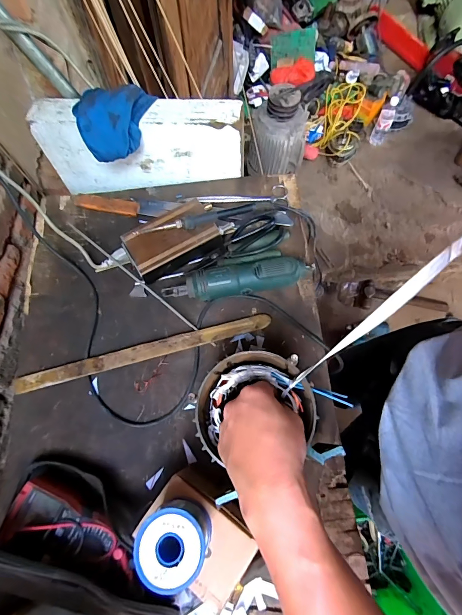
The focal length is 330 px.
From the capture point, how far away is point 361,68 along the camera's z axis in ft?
4.039

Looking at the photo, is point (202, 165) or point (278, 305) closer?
point (278, 305)

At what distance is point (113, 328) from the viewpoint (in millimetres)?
505

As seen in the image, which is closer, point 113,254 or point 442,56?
point 113,254

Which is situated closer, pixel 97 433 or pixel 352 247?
pixel 97 433

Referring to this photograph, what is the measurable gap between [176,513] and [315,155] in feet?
4.586

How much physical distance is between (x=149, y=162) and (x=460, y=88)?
1.315m

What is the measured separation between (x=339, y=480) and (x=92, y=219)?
0.553 m

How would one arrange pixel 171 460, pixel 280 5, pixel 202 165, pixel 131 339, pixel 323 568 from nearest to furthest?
pixel 323 568 < pixel 171 460 < pixel 131 339 < pixel 202 165 < pixel 280 5

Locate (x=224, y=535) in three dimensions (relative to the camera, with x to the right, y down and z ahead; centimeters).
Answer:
(-0.7, 23.4, 33.6)

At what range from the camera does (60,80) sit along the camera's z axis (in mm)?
490

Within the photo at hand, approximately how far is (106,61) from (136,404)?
25.45 inches

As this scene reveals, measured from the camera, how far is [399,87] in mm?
1284

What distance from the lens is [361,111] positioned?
1302mm

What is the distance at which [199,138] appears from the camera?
1.735ft

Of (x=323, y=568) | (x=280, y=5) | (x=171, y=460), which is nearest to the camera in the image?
(x=323, y=568)

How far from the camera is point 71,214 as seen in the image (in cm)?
55.9

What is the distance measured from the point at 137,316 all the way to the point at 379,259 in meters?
1.097

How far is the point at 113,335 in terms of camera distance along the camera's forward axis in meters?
0.501

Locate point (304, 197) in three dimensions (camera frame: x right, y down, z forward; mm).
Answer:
(304, -457, 1359)

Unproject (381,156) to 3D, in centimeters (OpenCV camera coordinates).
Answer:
(61.9, -62.3, 134.9)

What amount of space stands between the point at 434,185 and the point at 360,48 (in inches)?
24.12

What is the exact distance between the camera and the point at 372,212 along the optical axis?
53.99 inches
